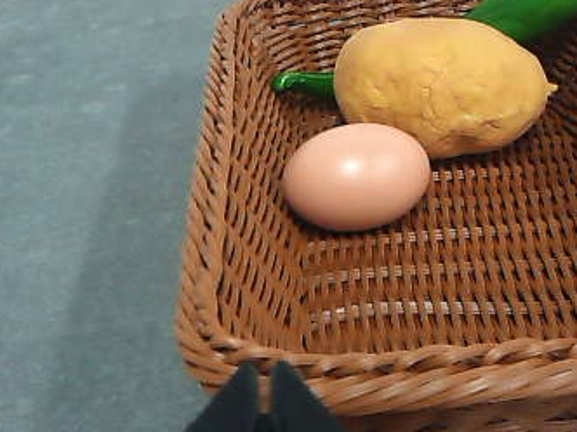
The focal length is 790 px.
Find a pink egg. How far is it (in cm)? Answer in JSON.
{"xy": [353, 177], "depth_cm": 30.7}
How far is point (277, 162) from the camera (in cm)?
35.1
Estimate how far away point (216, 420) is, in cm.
10.1
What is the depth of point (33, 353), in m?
0.31
